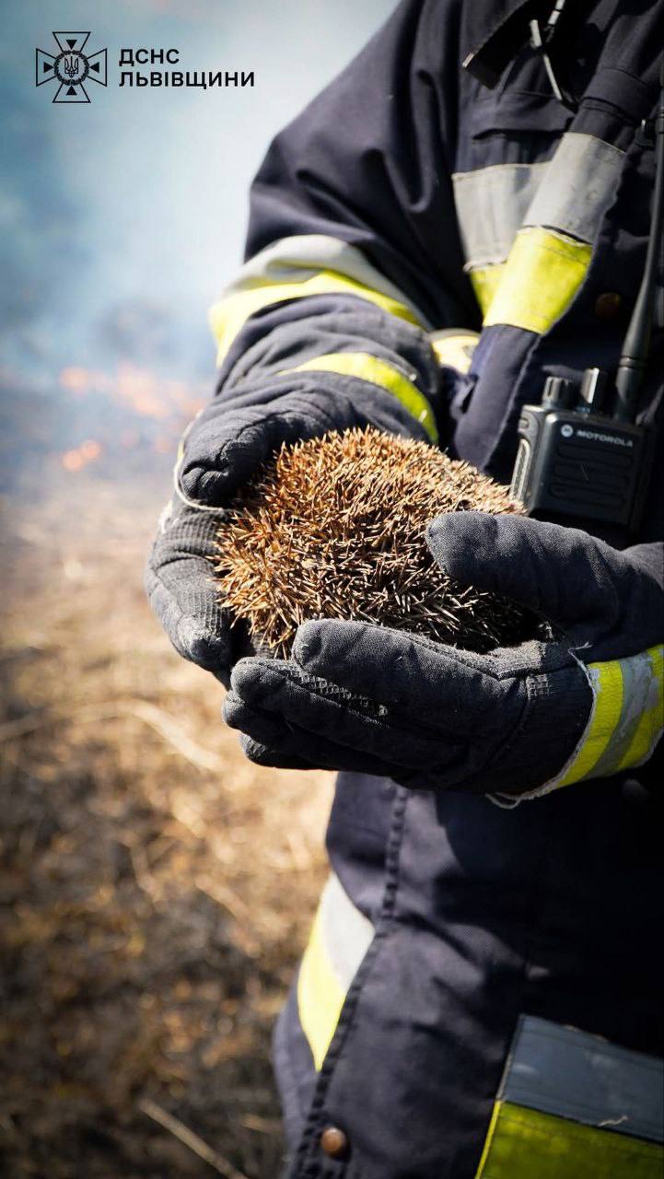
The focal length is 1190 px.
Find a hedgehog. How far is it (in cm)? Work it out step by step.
Pixel: (357, 542)
Opposite edges: (218, 531), (522, 611)
Size in the image = √((522 - 218)² + (611 - 531)²) = 314 px
Physical size ≈ 14.3 cm
Depth = focal length · physical size / size in the image = 1190 · 14.3 / 314 = 54.2 cm
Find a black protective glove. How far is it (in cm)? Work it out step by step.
Pixel: (252, 440)
Opposite edges: (157, 617), (369, 306)
Size in the image = √((369 - 157)² + (617 - 306)²) = 376 px
Physical size ≈ 18.9 cm
Depth = focal length · physical size / size in the image = 1190 · 18.9 / 376 = 59.8 cm
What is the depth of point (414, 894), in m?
0.611
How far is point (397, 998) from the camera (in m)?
0.604
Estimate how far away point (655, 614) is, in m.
0.569
